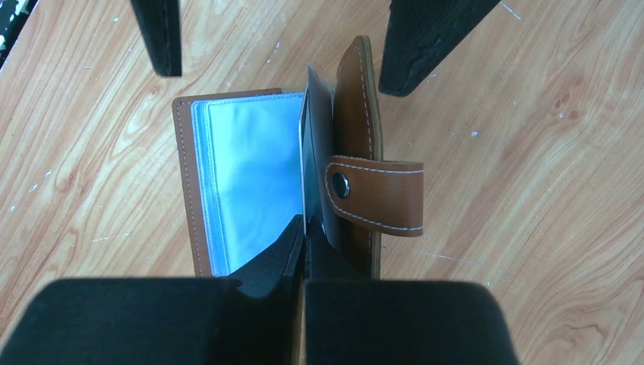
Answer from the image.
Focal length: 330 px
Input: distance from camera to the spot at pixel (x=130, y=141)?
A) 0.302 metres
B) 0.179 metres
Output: B)
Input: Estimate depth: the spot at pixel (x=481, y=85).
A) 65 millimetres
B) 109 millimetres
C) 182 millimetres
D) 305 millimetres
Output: C)
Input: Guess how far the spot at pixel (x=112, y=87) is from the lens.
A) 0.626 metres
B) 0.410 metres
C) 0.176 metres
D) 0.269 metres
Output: C)
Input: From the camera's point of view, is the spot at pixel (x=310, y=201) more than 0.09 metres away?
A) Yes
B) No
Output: A)
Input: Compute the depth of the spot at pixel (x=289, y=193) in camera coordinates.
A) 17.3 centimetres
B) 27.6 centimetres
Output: A)
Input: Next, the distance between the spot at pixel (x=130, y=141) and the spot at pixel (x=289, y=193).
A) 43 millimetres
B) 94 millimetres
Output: B)
